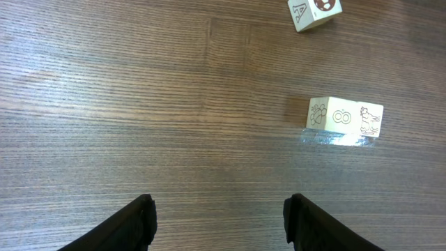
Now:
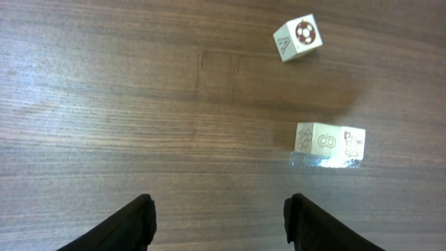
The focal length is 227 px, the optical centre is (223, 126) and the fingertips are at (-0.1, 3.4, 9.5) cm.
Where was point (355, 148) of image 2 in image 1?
[372, 125]
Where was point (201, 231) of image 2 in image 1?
[208, 206]
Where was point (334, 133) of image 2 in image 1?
[350, 109]
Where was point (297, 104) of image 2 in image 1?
[310, 78]
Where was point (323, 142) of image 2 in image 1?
[338, 118]
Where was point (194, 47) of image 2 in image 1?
[203, 13]
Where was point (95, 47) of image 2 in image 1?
[97, 12]
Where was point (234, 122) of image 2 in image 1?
[244, 96]
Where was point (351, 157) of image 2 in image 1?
[366, 135]
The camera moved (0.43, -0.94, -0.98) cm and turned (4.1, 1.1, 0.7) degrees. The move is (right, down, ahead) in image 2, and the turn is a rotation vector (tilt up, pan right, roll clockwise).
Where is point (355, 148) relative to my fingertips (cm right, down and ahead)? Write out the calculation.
Match in image 1: (372, 125)
Lens distortion: small
With the camera's turn undone = (372, 125) rotated by (-4.1, -1.1, -0.7) degrees = (366, 139)
Parallax in x = 366 - 355 = 11 px
Pixels from centre = 366 - 223 = 143 px
Depth = (focal length * move right - pixels from centre * move ahead) / parallax = (227 * 0.43 - 143 * (-0.98)) / 11 = (97.61 - (-140.14)) / 11 = 237.75 / 11 = 21.6 cm
Right of the camera = (x - centre x) * depth / focal length = (355 - 223) * 21.6 / 227 = 12.6 cm
Down from the camera = (y - centre y) * depth / focal length = (148 - 126) * 21.6 / 227 = 2.1 cm
From the fingertips = (right, down, depth) - fingertips = (12.6, 2.1, 21.6) - (-0.1, 3.4, 9.5) = (12.7, -1.3, 12.1) cm
Would closing now pinch that exact spot? no
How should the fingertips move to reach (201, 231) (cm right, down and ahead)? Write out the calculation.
Match in image 1: (208, 206)
Lens distortion: small
With the camera's turn undone = (208, 206) rotated by (-4.1, -1.1, -0.7) degrees = (204, 225)
Parallax in y = 225 - 231 = -6 px, too small to triangulate
Depth: about 21.4 cm
Right of the camera = (x - centre x) * depth / focal length = (201 - 223) * 21.4 / 227 = -2.1 cm
Down from the camera = (y - centre y) * depth / focal length = (231 - 126) * 21.4 / 227 = 9.9 cm
From the fingertips = (right, down, depth) - fingertips = (-2.1, 9.9, 21.4) - (-0.1, 3.4, 9.5) = (-2.0, 6.5, 11.9) cm
Would closing now pinch that exact spot? no
